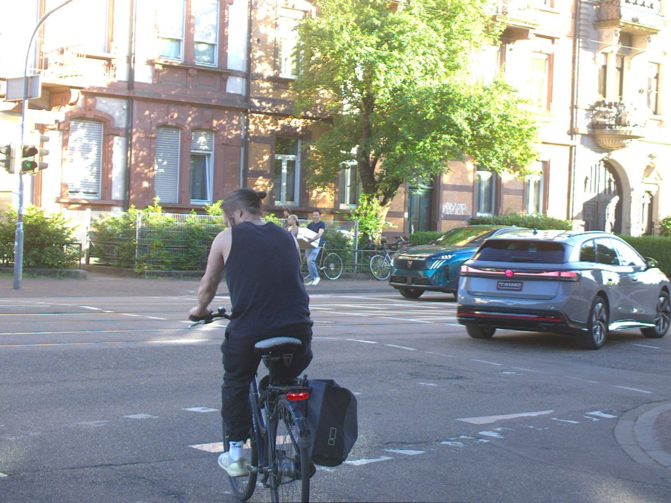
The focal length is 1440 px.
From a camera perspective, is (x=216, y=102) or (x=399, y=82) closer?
(x=399, y=82)

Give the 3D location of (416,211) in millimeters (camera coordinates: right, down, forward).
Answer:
(2515, -1227, 44690)

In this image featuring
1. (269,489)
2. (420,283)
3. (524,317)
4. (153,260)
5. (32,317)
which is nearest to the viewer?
(269,489)

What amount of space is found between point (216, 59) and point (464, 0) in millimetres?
6916

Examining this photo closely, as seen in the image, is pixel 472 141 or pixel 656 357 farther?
pixel 472 141

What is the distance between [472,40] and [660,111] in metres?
17.1

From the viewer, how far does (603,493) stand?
9103 millimetres

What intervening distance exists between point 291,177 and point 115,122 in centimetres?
820

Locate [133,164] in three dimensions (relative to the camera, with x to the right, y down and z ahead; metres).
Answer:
(-5.27, -2.24, 37.53)

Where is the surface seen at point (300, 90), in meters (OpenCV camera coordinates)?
(-1.02, -4.59, 41.29)

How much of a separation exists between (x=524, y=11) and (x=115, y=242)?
1935cm

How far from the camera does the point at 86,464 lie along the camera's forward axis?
8.91 m

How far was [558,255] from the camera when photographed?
18.2m

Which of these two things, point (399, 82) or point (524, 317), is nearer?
point (524, 317)

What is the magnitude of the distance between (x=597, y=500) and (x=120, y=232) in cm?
2639

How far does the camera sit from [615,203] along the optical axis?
171 feet

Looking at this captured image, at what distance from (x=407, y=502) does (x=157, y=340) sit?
9353 millimetres

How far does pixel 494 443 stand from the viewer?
1097cm

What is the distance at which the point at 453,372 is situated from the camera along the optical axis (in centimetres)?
1550

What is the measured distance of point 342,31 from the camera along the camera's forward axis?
121 feet

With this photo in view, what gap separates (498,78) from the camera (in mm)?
40552

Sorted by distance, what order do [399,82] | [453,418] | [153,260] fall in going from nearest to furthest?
[453,418] < [153,260] < [399,82]

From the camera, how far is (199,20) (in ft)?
127
